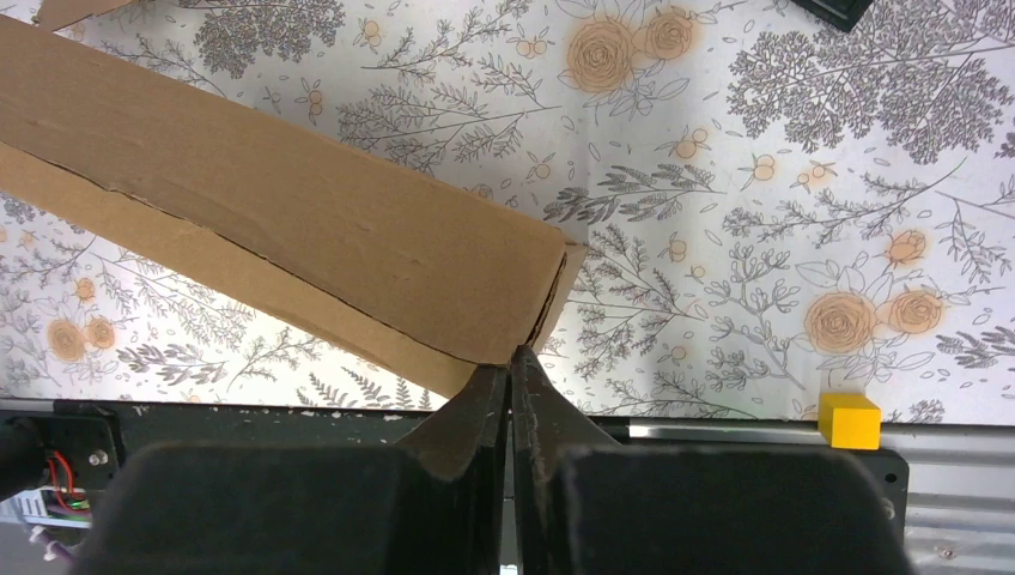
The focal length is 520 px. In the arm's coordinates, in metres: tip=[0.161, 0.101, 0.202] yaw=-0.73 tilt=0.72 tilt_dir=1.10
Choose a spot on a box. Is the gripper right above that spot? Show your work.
Box: pixel (400, 266)
Going straight down, the gripper lands at: (578, 265)
Gap right in the image ≈ -0.029 m
Gap up in the image ≈ 0.026 m
Image right, in the arm's axes = (cos(yaw), sin(yaw)) = (cos(-0.73), sin(-0.73)) = (0.745, -0.667)
Image up, in the arm's axes = (-sin(yaw), cos(yaw)) = (0.667, 0.745)
Move = gap right · image right + gap up · image up = -0.029 · (0.745, -0.667) + 0.026 · (0.667, 0.745) = (-0.004, 0.039) m
Goal = tip + move = (0.161, 0.101) + (-0.004, 0.039) = (0.157, 0.140) m
Distance to move = √((-0.004)² + 0.039²) = 0.039 m
Lined up (within 0.02 m)? 0.039 ≥ 0.02, so no
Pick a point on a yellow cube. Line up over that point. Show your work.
Yellow cube: pixel (848, 412)
Going straight down, the gripper lands at: (578, 265)
Gap right in the image ≈ 0.163 m
Gap up in the image ≈ -0.081 m
Image right, in the arm's axes = (cos(yaw), sin(yaw)) = (cos(-0.73), sin(-0.73)) = (0.745, -0.667)
Image up, in the arm's axes = (-sin(yaw), cos(yaw)) = (0.667, 0.745)
Move = gap right · image right + gap up · image up = 0.163 · (0.745, -0.667) + (-0.081) · (0.667, 0.745) = (0.067, -0.169) m
Goal = tip + move = (0.161, 0.101) + (0.067, -0.169) = (0.228, -0.068) m
Distance to move = √(0.067² + (-0.169)²) = 0.182 m
Lined up already (within 0.02 m)? 0.182 ≥ 0.02, so no
